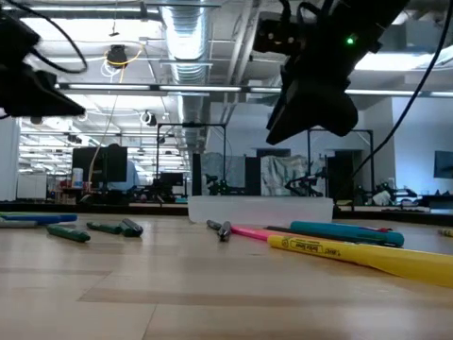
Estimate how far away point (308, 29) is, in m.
0.292
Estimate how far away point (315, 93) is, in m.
0.256
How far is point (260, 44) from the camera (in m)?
0.306
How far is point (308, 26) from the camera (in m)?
0.291
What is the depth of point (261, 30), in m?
0.289
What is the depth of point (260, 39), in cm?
29.3
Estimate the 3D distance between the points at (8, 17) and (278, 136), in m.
0.353
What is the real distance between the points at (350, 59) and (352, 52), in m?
0.008
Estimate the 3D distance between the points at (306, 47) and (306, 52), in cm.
0.4
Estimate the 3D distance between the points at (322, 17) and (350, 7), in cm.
2.6
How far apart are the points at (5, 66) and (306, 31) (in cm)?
31.3
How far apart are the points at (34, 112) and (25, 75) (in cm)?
4.7
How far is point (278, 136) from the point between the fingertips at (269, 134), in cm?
2.7
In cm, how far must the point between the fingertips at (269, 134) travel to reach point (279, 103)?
4.0
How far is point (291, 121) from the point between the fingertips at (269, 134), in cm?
4.9
